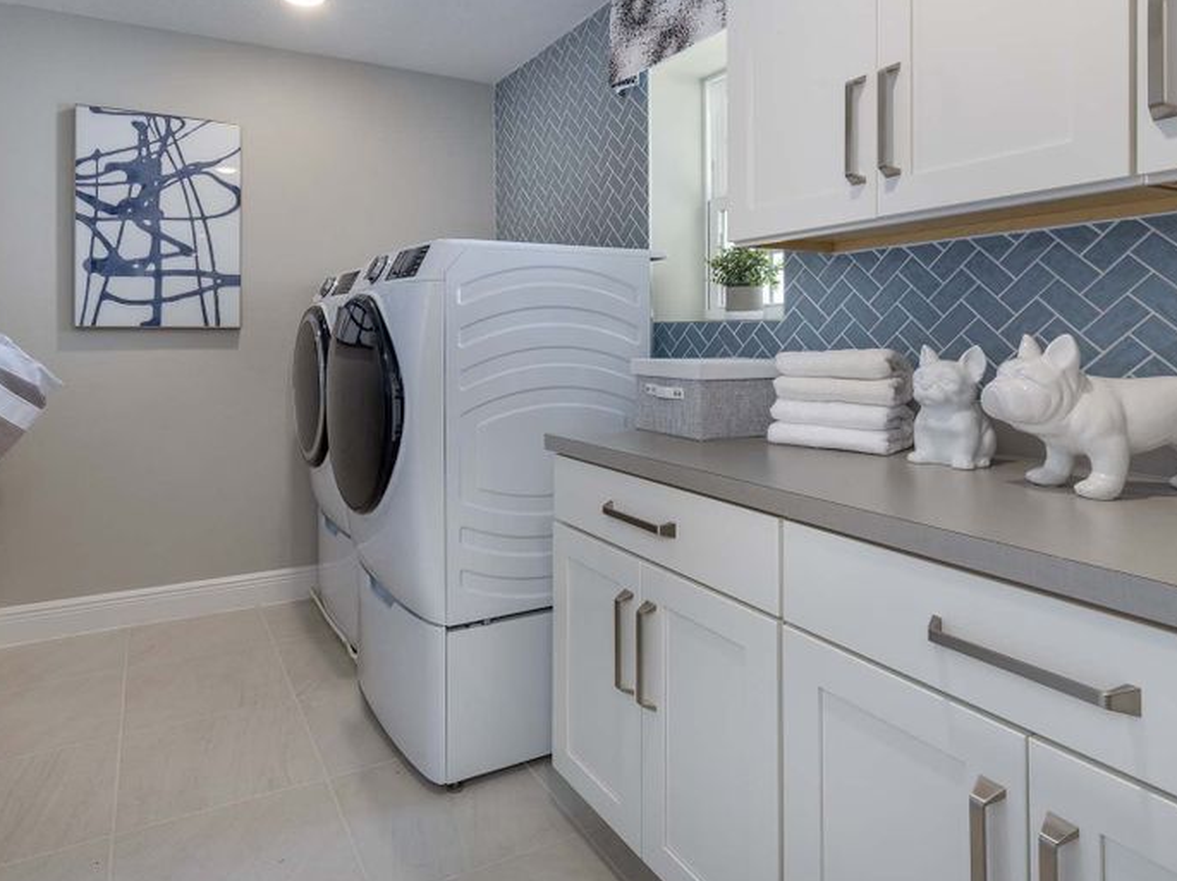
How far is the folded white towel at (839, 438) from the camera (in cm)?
146.7
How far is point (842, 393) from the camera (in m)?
1.474
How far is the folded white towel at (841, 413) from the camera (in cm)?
148.7
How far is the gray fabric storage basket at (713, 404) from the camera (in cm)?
170.1
